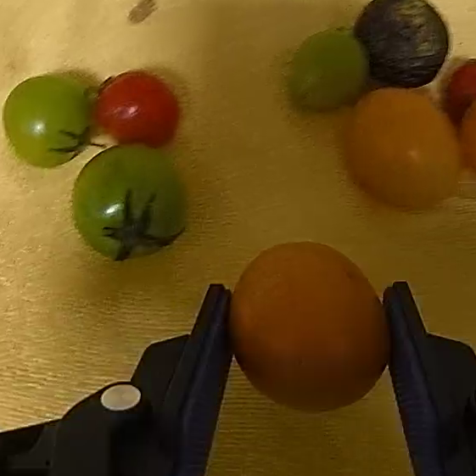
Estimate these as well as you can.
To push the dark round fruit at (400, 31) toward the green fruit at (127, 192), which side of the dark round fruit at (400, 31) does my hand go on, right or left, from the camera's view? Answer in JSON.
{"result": "right"}
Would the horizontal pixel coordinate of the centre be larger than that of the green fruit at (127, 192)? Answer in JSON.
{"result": "yes"}
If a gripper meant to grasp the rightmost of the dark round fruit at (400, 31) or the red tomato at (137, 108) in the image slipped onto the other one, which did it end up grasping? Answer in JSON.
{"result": "the red tomato"}
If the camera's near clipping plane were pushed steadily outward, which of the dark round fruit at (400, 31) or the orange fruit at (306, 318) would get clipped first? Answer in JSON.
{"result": "the orange fruit"}
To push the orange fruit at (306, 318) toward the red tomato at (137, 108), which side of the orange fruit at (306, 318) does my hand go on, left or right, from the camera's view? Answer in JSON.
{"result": "right"}
